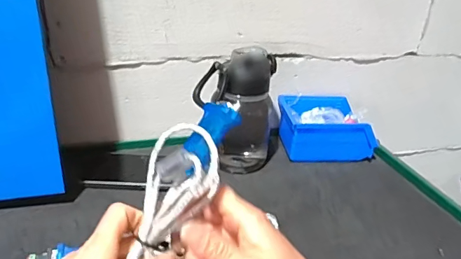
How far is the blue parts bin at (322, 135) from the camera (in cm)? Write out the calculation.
Endpoints: (278, 132), (374, 132)
Physical span ~ 15.3 cm
Span in pixels = 374 - 278 = 96 px
Focal length ~ 410 px
Depth = focal length * physical span / span in pixels = 410 * 15.3 / 96 = 65.3 cm
